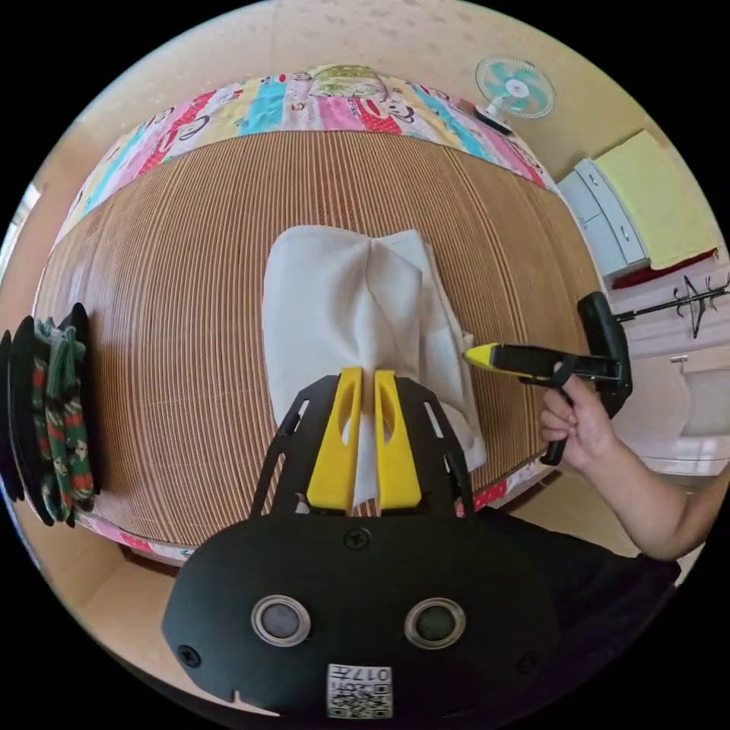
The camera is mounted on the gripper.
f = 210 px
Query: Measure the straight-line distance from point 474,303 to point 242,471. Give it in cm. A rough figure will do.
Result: roughly 46 centimeters
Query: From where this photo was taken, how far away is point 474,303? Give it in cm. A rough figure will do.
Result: roughly 35 centimeters
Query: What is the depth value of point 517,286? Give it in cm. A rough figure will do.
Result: roughly 38 centimeters
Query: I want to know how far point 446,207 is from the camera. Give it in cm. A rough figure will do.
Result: roughly 35 centimeters
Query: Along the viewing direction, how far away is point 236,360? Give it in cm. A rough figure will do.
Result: roughly 26 centimeters
